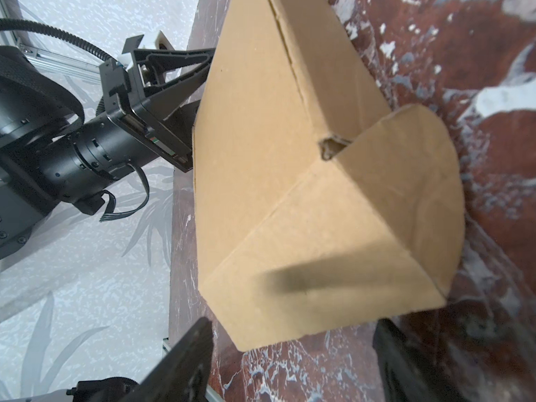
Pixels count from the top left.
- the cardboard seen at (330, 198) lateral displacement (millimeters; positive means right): 13
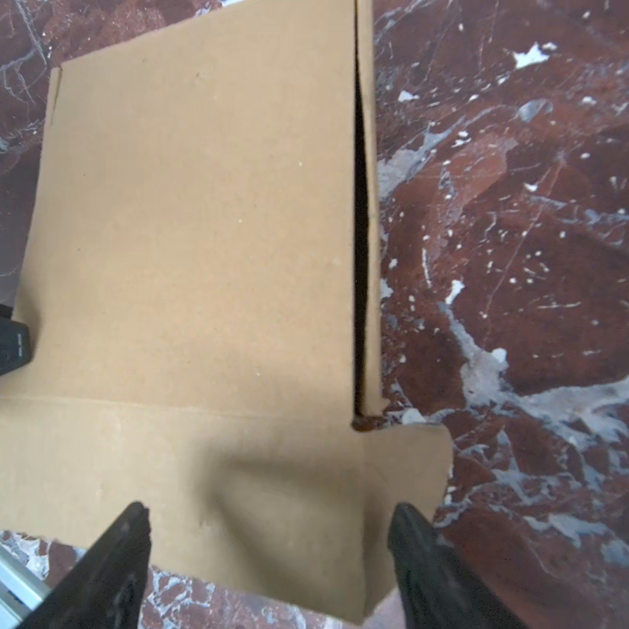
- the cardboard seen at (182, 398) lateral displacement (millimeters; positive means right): -26
